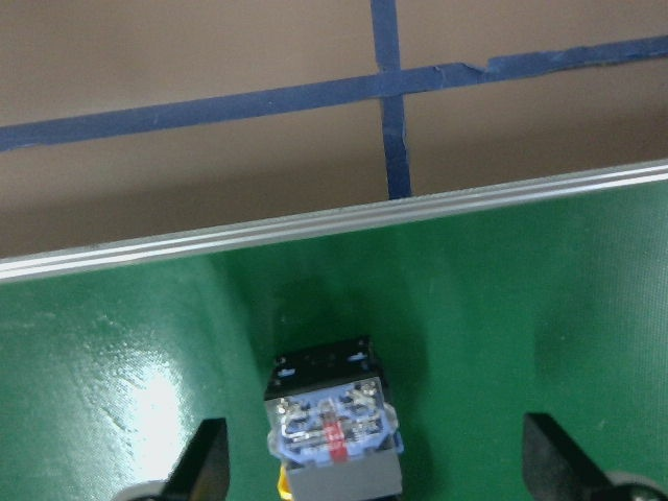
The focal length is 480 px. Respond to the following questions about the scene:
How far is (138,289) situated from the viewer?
0.507ft

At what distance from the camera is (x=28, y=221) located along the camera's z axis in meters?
0.212

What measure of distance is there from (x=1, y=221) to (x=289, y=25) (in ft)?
0.499

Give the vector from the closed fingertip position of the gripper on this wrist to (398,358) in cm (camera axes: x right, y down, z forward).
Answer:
(0.9, -2.2, 0.4)

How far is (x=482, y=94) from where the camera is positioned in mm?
206

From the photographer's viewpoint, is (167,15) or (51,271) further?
(167,15)

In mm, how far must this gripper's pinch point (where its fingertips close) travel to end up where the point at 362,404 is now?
22

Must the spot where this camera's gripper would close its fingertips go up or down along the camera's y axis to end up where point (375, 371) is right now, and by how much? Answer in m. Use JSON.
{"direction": "up", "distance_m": 0.023}

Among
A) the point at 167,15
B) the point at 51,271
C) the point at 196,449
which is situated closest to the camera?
the point at 196,449

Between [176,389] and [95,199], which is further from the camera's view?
[95,199]

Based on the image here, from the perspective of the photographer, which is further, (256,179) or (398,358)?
(256,179)

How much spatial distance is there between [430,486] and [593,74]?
180 millimetres

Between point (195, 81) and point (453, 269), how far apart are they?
0.131 metres

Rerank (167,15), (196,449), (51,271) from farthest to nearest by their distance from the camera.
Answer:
(167,15) > (51,271) > (196,449)

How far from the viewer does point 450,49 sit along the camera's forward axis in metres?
0.201

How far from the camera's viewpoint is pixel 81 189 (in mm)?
210

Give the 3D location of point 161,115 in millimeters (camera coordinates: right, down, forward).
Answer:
(-76, -56, 203)

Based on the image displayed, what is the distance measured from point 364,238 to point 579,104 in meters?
0.126

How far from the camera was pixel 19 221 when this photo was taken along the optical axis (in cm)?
21.2

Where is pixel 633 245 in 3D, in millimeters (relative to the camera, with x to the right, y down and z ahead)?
(96, 0, 157)

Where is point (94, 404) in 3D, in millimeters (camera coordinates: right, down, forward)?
(-84, 53, 163)

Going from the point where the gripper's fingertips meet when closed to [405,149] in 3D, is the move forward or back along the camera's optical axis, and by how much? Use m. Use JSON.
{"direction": "forward", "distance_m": 0.051}

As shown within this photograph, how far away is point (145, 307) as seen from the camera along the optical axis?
0.156m

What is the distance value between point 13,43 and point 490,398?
0.757 feet

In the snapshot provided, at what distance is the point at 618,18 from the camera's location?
0.200 meters

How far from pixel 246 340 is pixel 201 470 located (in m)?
0.049

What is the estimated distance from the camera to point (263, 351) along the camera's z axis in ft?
0.529
